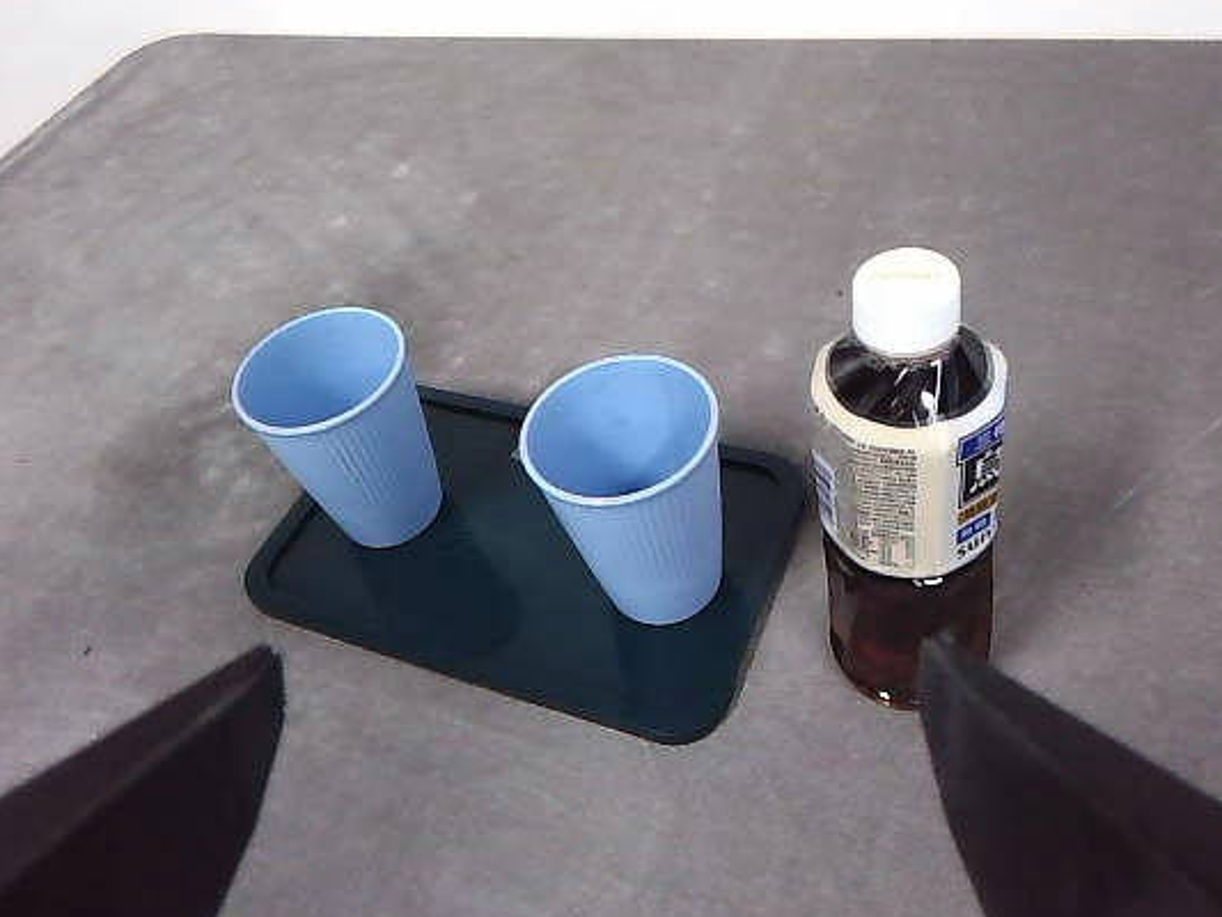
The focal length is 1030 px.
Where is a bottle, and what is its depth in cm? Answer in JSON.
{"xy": [911, 386], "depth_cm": 31.1}
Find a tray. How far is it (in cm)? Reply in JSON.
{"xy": [487, 601], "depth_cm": 49.8}
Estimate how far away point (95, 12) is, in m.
1.004
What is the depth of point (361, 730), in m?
0.470
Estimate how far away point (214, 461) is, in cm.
60.6
